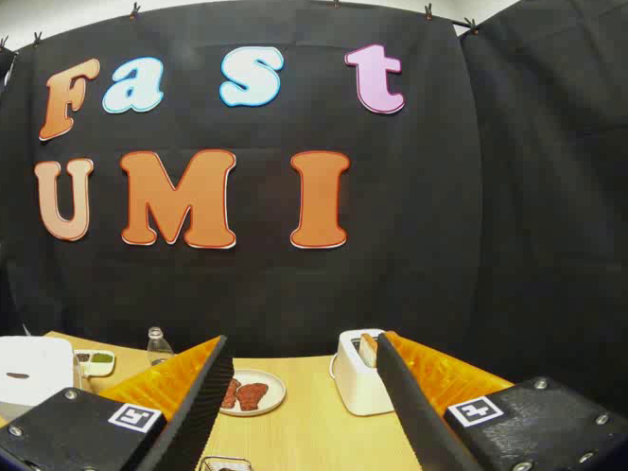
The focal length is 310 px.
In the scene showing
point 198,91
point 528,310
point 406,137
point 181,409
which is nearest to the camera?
point 181,409

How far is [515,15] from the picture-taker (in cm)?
57.0

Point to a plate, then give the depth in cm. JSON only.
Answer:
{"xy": [273, 392], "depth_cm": 62.8}

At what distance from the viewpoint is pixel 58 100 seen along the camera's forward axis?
67.9 cm

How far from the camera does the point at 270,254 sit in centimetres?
85.2

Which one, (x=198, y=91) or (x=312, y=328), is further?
(x=312, y=328)

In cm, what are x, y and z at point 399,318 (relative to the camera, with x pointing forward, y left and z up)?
(93.4, -28.0, -31.2)

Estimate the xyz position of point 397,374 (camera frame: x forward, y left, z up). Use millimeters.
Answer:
(114, -36, -68)

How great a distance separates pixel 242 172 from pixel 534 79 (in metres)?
0.95

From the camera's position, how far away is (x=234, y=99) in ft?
2.53

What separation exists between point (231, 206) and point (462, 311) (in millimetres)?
860

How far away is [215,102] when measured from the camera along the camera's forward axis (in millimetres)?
766

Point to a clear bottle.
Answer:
[155,344]

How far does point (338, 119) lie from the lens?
82.0 cm

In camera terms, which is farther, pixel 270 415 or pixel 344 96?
pixel 344 96

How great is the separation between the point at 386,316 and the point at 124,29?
1468 mm

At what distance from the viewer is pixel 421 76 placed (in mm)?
828

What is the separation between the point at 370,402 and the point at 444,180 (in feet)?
2.45

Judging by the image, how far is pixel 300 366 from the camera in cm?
77.0
